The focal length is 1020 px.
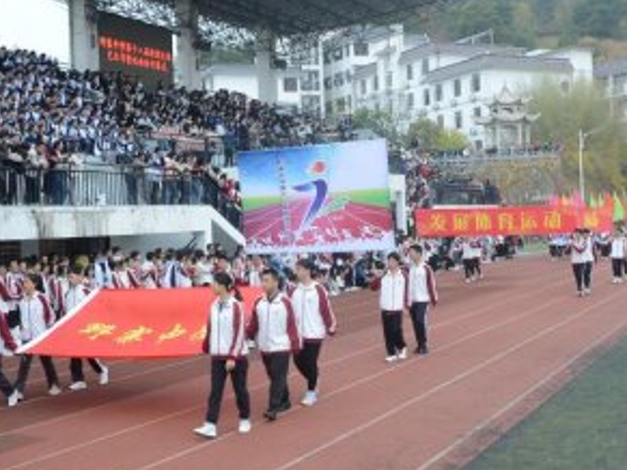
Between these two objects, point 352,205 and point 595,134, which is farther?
point 595,134

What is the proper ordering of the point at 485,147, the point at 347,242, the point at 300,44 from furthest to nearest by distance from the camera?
the point at 485,147 → the point at 300,44 → the point at 347,242

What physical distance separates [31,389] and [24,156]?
850 centimetres

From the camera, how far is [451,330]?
19256mm

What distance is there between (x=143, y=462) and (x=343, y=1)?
3687 centimetres

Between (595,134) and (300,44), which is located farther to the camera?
(595,134)

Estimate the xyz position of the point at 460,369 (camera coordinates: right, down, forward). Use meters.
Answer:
(2.06, 1.89, 14.42)

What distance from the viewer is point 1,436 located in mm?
11124

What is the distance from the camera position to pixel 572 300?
24.3 m

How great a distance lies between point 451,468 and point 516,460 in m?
0.61

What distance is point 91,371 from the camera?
1599 centimetres

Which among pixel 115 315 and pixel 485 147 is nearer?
pixel 115 315

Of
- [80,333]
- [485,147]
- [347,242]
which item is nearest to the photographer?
[80,333]

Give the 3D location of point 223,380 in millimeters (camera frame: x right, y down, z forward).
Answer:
(-936, 1502, 10586)

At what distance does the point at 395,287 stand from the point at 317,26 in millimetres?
34288

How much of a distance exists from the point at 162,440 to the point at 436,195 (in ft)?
117

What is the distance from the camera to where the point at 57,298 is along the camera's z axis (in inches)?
703

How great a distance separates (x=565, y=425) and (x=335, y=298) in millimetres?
18124

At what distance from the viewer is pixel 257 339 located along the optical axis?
11.5 meters

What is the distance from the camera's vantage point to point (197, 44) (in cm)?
4331

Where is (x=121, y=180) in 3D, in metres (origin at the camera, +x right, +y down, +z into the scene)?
(-4.64, -1.33, 24.57)

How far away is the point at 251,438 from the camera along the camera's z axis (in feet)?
34.3

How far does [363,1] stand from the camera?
145 feet
